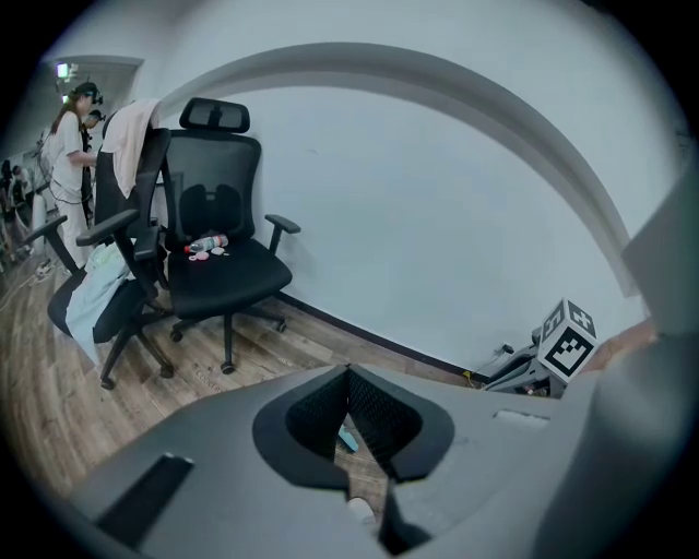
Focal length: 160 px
Measured from the camera, the point at <438, 269> is 76.7 centimetres away.
The distance from the camera to the point at <410, 265> comes out to 80.4 centimetres.
In this photo, of the point at <294, 299> and the point at <400, 263>, the more distant one is the point at <294, 299>.
